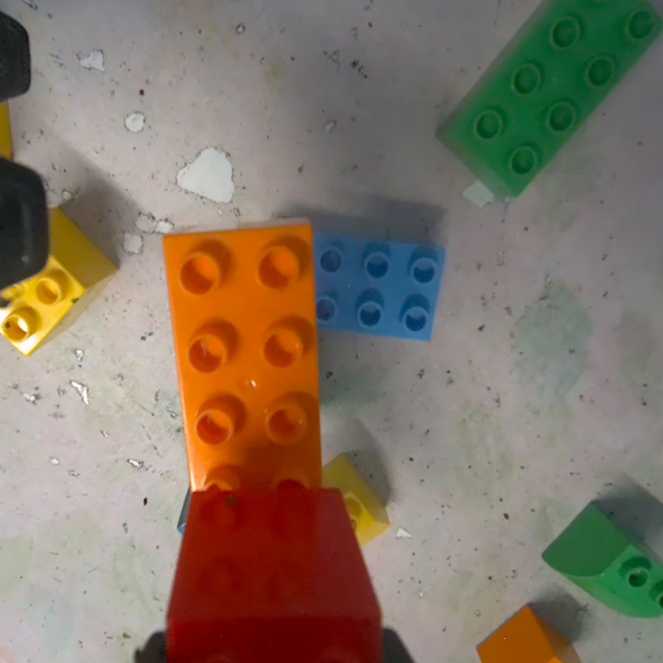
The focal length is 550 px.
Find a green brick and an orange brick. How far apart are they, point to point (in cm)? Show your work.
Green brick: at (596, 24), depth ≈ 17.1 cm
Orange brick: at (531, 660), depth ≈ 23.2 cm
Gap across the image ≈ 21.8 cm
Depth gap = 23.2 − 17.1 = 6.1 cm
Total distance = √(gap across the image² + depth gap²) = √(21.8² + 6.1²) = 22.6 cm
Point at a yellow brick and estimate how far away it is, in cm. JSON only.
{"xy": [374, 511], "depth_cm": 21.6}
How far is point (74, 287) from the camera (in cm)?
17.8
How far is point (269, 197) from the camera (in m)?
0.21
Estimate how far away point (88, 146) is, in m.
0.20
